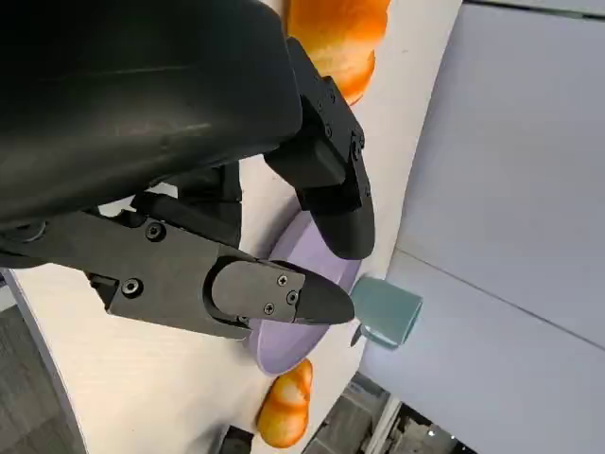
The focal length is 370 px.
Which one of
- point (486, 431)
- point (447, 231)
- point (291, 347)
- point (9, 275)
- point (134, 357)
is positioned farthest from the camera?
point (486, 431)

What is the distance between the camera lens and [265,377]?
42.7 centimetres

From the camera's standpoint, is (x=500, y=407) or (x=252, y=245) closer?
(x=252, y=245)

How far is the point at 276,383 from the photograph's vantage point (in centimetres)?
45.0

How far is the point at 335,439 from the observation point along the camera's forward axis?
4227 millimetres

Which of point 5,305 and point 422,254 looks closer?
point 422,254

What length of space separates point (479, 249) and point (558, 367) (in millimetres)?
227

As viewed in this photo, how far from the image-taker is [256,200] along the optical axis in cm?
27.6

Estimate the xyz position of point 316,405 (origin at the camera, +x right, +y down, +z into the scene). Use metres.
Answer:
(0.016, 0.327, 0.684)

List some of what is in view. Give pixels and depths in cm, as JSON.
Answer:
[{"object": "mug", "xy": [388, 312], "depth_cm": 55.0}, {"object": "bun", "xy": [337, 39], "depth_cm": 21.2}]

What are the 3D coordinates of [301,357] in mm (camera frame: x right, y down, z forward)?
(-7, 143, 413)

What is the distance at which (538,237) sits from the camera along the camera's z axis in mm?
538

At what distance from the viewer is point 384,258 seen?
0.68m

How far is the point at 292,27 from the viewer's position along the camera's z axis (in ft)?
0.71

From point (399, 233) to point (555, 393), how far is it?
37.0 cm

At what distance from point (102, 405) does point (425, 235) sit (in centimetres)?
55.6

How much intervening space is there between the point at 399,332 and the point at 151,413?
367mm

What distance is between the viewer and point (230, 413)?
0.38 meters
